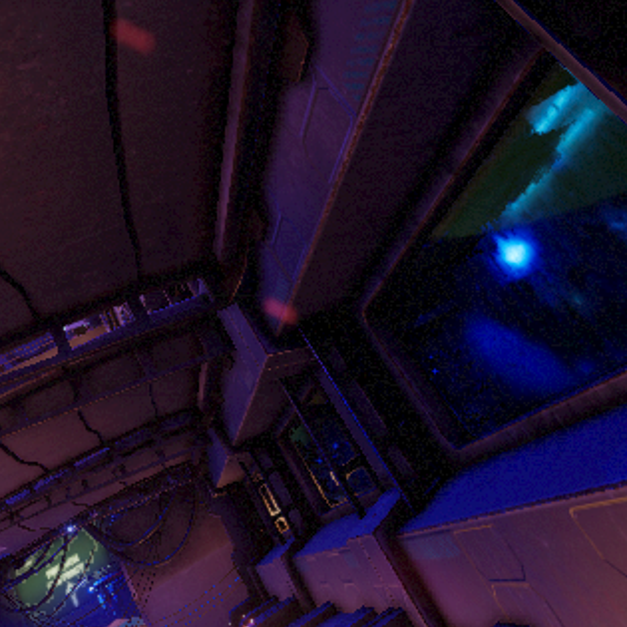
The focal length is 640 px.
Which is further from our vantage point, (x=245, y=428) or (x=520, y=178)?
(x=245, y=428)

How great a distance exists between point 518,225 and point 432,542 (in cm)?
222

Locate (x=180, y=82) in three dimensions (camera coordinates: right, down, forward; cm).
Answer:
(-69, -120, 308)

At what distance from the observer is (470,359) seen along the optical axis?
4502 millimetres

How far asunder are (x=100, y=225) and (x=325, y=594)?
6250 millimetres

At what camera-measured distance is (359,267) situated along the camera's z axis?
180 inches

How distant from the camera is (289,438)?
32.2ft

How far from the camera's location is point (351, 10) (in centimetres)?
249

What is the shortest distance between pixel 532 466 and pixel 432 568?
4.93 ft

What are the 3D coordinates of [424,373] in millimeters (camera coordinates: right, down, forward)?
(794, 394, 5132)

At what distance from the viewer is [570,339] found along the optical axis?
3.59 m

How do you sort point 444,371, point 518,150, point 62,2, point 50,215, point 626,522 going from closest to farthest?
point 62,2 → point 626,522 → point 518,150 → point 50,215 → point 444,371

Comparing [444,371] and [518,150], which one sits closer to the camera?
[518,150]

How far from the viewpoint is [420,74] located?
2635 mm

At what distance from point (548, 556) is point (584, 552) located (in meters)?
0.31

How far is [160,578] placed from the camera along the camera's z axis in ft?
84.1

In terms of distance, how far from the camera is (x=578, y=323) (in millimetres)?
3474

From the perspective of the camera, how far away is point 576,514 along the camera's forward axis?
299 centimetres

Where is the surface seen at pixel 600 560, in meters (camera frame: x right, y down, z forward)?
(1.12, 0.94, 3.02)

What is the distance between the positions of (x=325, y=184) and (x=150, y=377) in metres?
3.60

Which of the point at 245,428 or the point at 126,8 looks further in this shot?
the point at 245,428

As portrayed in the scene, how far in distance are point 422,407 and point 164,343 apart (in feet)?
9.68

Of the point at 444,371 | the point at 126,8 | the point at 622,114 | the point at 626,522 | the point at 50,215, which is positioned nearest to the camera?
the point at 622,114
